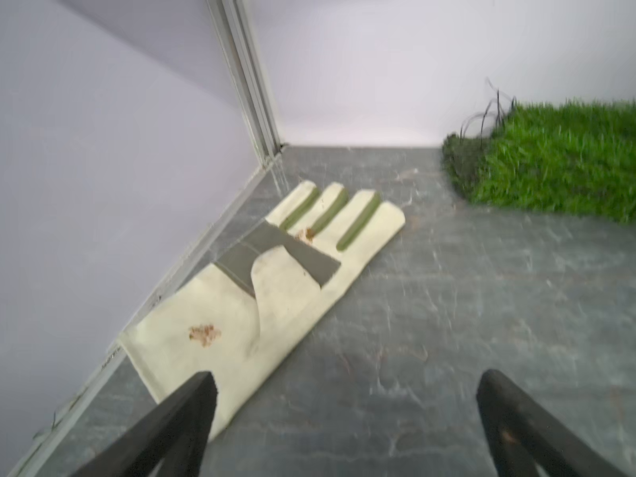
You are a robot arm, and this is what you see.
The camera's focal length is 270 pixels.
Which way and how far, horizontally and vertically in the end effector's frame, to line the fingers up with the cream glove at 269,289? Left by 6.3 cm, down by 6.1 cm.
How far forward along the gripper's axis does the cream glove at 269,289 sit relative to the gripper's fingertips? Approximately 13.1 cm.
